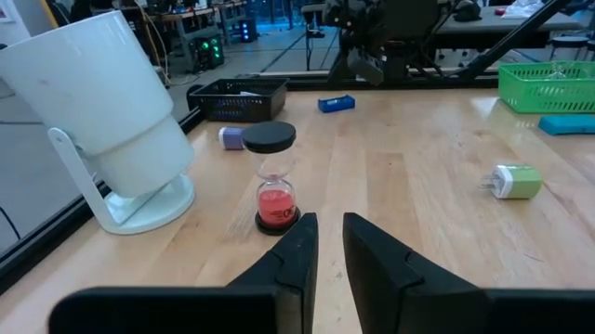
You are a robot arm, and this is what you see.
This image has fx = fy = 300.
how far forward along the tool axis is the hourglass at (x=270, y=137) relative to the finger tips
Still 13.9 cm.
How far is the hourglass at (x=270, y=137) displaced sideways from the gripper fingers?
That's 3.4 cm left.
